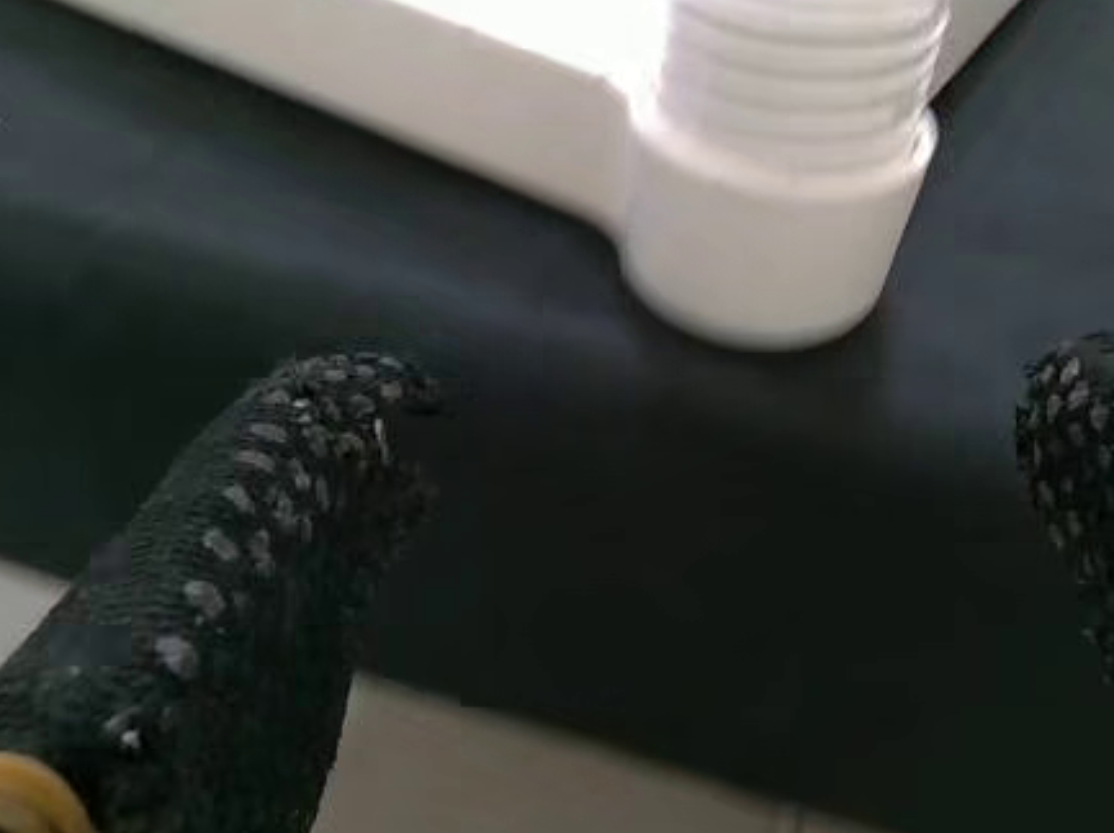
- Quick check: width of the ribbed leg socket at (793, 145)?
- about 2.1in
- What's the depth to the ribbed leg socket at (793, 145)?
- about 6.9in
